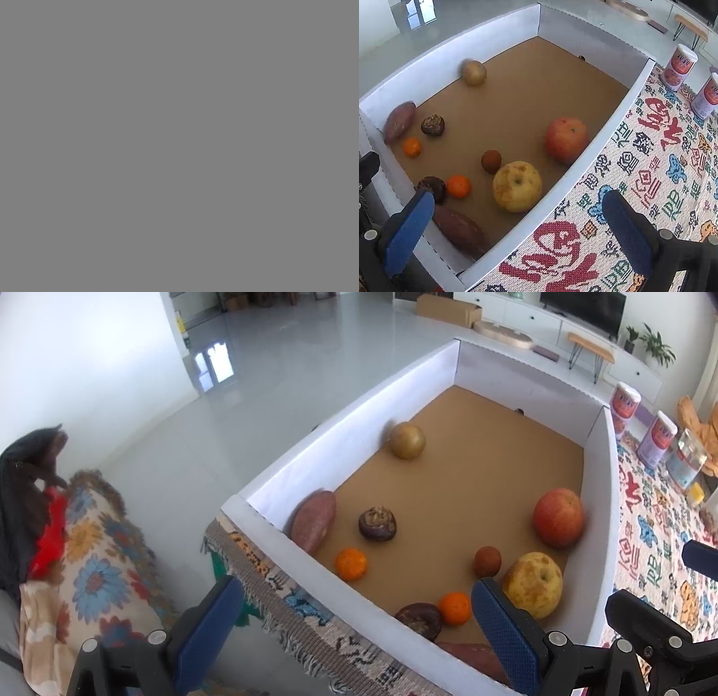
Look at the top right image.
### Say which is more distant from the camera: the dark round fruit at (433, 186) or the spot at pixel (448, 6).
The spot at pixel (448, 6).

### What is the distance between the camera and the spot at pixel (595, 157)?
20.5 cm.

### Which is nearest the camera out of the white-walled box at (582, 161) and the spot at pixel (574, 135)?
The white-walled box at (582, 161).

